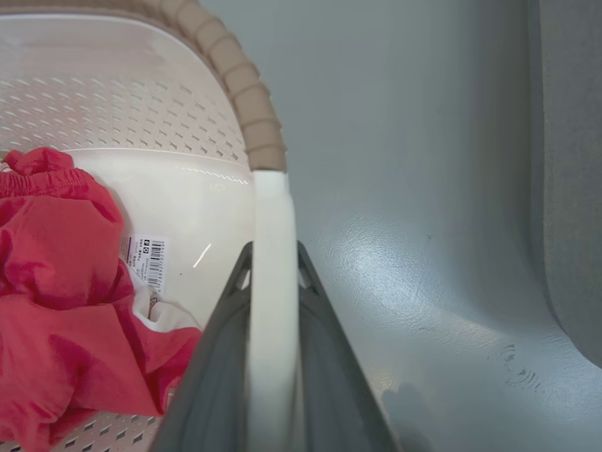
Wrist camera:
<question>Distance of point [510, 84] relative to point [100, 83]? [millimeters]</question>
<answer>approx 426 mm</answer>
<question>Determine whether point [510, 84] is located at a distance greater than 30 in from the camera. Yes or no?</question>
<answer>no</answer>
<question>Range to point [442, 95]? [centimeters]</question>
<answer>Around 38.6 cm.</answer>
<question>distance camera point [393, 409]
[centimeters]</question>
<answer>The depth is 35.4 cm.</answer>
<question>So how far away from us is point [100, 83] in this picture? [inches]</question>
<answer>It's roughly 5.4 in from the lens.</answer>
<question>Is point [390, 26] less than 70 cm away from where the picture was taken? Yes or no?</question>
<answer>yes</answer>
